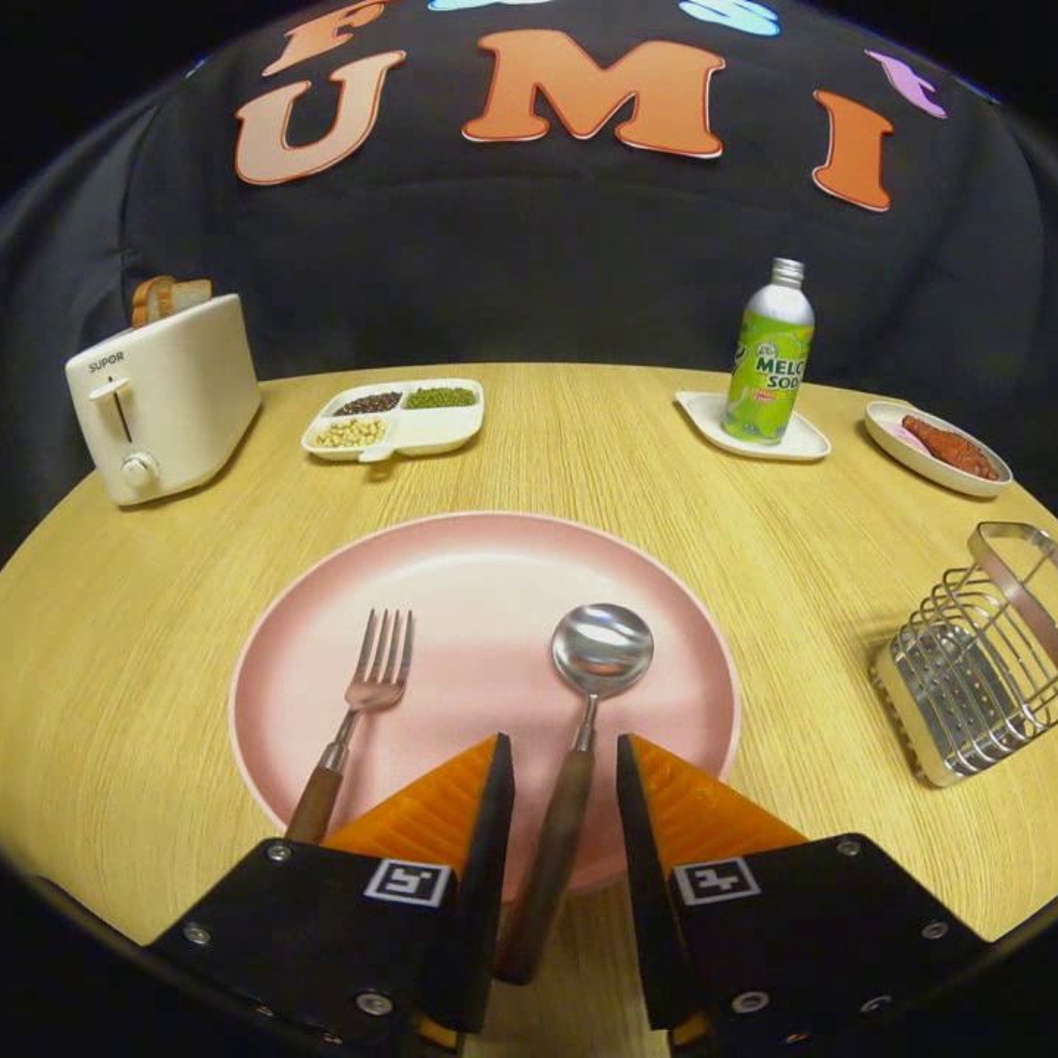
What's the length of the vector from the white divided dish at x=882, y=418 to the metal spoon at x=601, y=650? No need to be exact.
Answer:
Approximately 505 mm.
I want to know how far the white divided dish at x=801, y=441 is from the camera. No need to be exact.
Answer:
Approximately 410 mm.
